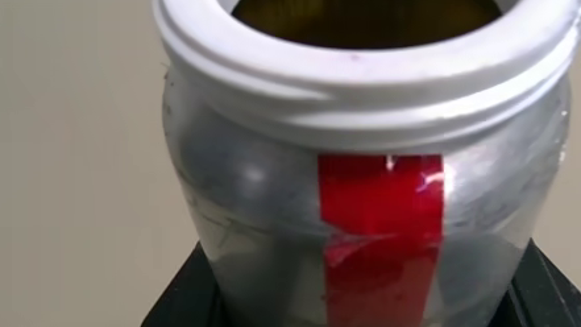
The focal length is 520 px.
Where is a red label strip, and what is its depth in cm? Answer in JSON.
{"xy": [384, 202], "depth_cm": 5.5}
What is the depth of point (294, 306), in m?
0.070
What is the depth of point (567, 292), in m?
0.085
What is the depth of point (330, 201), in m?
0.056
